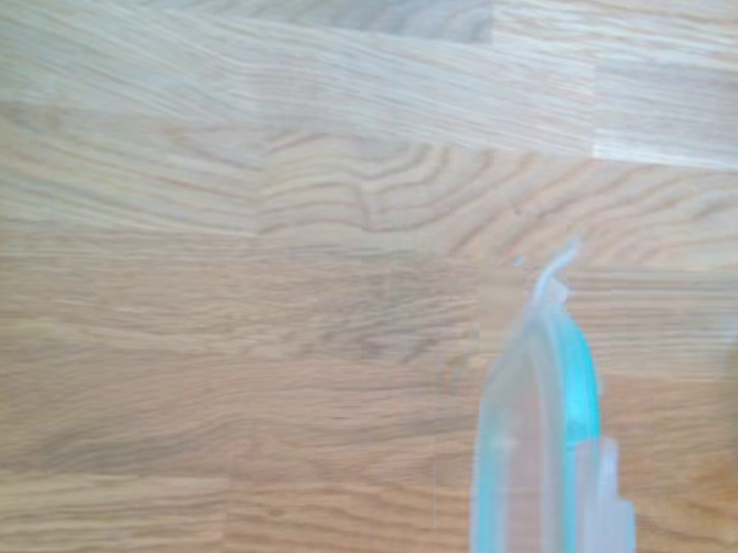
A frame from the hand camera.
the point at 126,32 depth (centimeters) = 37.1
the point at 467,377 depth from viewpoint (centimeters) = 35.3
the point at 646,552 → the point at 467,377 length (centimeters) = 10.6
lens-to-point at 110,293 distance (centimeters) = 34.5
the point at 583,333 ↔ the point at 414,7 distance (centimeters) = 17.1
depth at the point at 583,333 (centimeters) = 36.2
